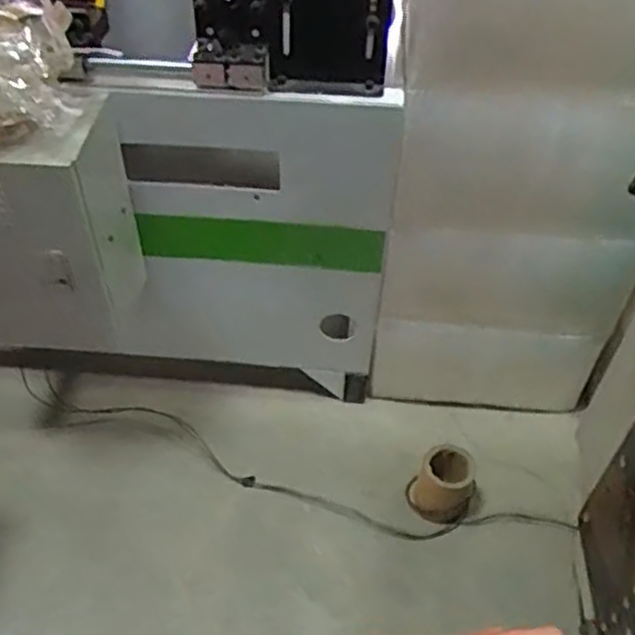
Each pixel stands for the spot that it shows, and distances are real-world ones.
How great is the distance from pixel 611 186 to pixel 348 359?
60.2 centimetres

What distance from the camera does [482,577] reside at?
4.320 ft

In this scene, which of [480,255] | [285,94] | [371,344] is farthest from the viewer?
[371,344]

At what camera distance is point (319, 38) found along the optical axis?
1062 millimetres

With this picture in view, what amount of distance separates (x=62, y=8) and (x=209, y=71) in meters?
0.228

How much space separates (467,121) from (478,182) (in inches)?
4.92

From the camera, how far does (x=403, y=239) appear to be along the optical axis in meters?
1.290

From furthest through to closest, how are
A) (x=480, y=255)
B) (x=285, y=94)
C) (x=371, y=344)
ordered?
(x=371, y=344) → (x=480, y=255) → (x=285, y=94)

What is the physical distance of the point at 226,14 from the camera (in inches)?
41.71

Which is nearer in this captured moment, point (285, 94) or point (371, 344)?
point (285, 94)

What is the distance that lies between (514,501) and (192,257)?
78.4cm

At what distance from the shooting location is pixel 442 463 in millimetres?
1349

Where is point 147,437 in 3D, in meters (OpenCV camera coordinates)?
(-0.374, 0.264, 1.536)

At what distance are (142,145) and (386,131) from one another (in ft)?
1.308

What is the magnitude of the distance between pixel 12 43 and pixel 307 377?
0.867 m

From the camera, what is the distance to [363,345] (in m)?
1.478

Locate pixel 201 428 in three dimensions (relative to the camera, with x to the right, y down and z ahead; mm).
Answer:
(-256, 245, 1544)

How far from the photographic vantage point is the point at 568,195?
1228 millimetres

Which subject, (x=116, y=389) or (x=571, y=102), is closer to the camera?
(x=571, y=102)

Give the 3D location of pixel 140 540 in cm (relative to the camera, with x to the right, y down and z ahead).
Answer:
(-36.4, 45.8, 141.9)

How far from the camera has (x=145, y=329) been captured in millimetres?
1456

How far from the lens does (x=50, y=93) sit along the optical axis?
0.935m

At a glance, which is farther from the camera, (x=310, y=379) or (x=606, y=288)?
(x=310, y=379)
